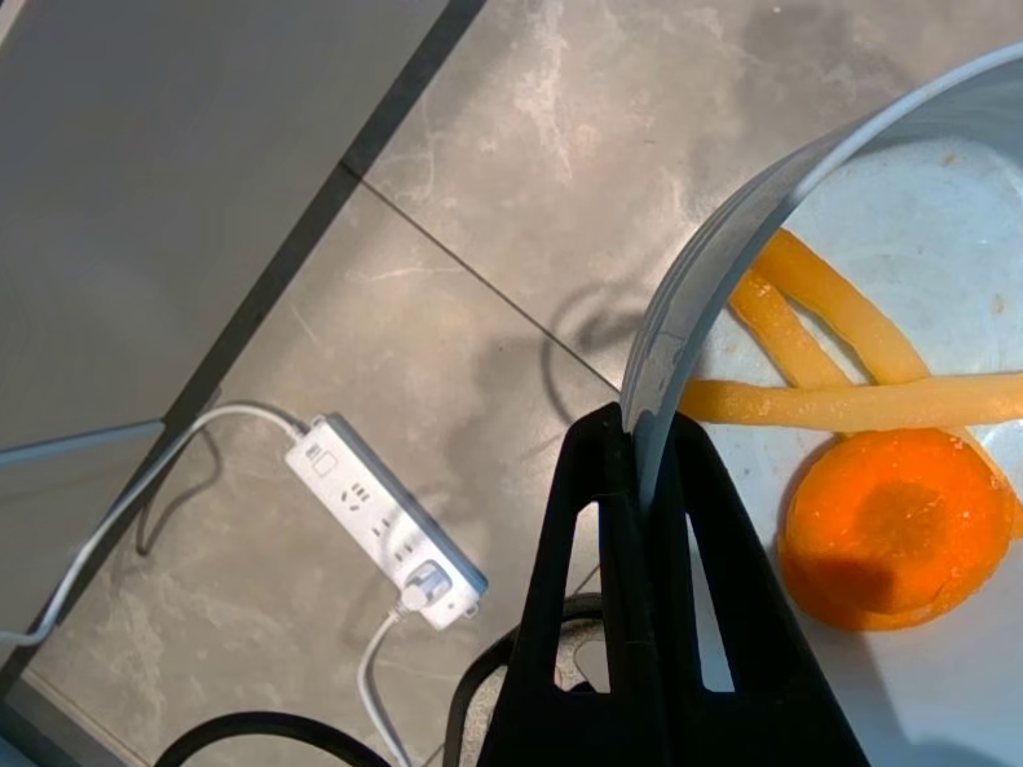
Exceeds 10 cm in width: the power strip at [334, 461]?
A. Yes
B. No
B.
